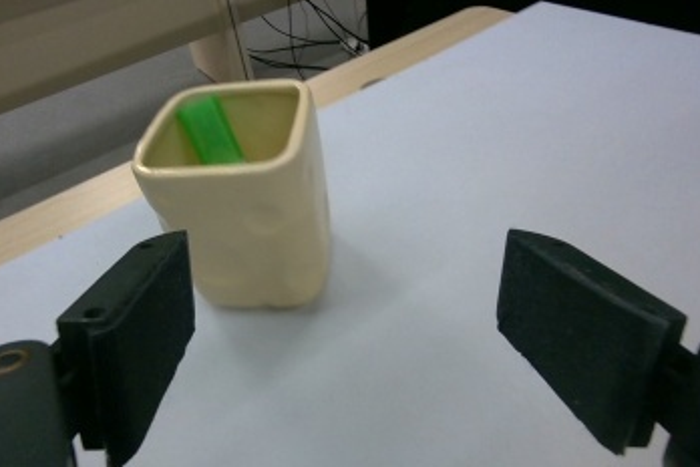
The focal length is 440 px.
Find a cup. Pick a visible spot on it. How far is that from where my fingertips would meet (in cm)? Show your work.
Where the fingertips would meet: pixel (349, 254), depth ≈ 11.4 cm
Cup: pixel (242, 226), depth ≈ 21.6 cm
Forward = object depth - fingertip depth = 21.6 - 11.4 = 10.2 cm
Right of the fingertips ≈ -4.4 cm
Down from the fingertips ≈ -0.7 cm
Total distance = √(forward² + right² + down²) = √(10.2² + (-4.4)² + (-0.7)²) = 11.1 cm
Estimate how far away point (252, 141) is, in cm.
26.9
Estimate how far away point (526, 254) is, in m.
0.091
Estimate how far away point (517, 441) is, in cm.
21.1
